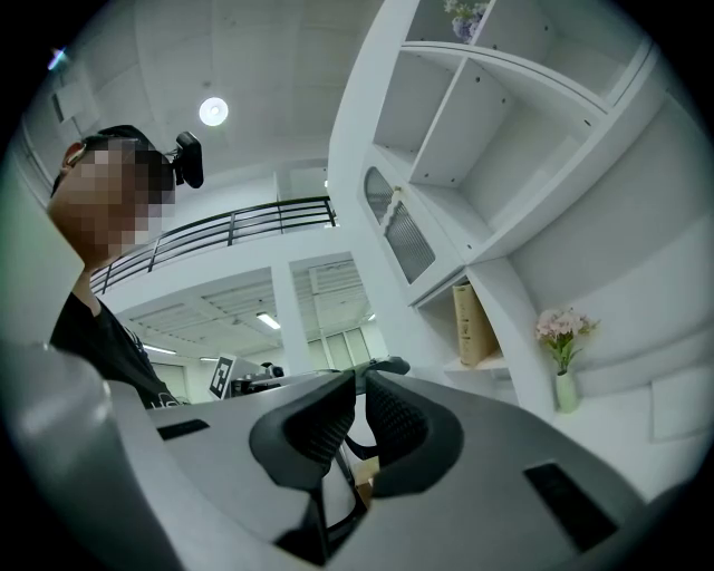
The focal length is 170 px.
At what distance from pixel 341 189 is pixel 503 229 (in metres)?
2.154

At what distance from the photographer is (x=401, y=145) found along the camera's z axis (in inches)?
24.21

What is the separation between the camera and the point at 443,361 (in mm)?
542

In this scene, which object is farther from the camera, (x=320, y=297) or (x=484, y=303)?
(x=320, y=297)

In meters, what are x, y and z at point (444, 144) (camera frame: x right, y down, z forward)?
(0.247, -0.411, 0.366)

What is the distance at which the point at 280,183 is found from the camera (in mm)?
3321

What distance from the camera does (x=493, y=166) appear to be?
0.386m

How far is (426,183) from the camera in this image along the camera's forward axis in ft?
1.623

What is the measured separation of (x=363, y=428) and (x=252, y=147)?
4586mm

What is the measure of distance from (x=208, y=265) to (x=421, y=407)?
2631 millimetres

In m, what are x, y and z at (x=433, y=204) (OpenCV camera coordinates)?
(0.226, -0.250, 0.453)

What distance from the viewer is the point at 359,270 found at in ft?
6.687

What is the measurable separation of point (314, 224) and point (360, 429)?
266.7 cm

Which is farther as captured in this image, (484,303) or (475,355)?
(475,355)

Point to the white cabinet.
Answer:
[523,202]

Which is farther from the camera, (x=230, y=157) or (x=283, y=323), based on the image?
(x=230, y=157)

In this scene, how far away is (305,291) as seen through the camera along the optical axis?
3023 mm

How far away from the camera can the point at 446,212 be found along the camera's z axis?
450 mm
